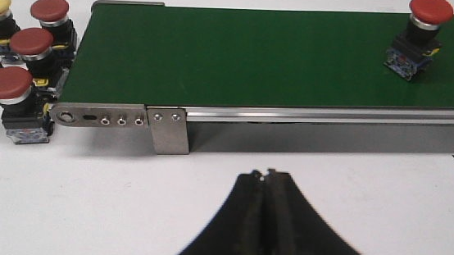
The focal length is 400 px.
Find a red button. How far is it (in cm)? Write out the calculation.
Position in the image: (432, 10)
Opposite edges: (410, 9), (452, 9)
Apparent span = 452 - 410 = 42 px
True span ~ 3.7 cm
Depth = focal length * true span / apparent span = 400 * 3.7 / 42 = 35.2 cm
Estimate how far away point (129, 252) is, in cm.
33.6
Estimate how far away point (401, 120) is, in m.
0.38
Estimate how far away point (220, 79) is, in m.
0.38
